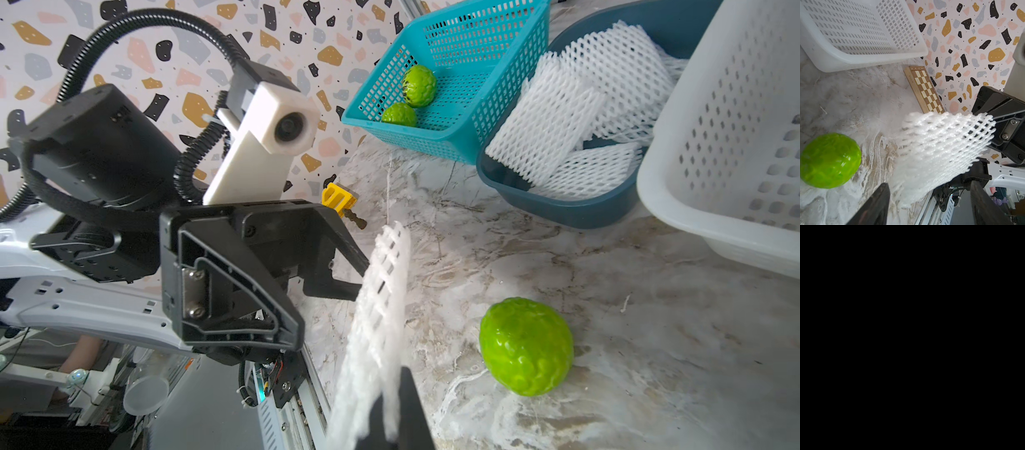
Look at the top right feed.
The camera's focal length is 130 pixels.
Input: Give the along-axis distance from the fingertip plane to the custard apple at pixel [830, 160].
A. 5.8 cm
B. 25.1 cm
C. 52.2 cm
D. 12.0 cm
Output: A. 5.8 cm
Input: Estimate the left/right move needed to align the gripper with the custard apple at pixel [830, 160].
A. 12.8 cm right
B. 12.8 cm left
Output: B. 12.8 cm left
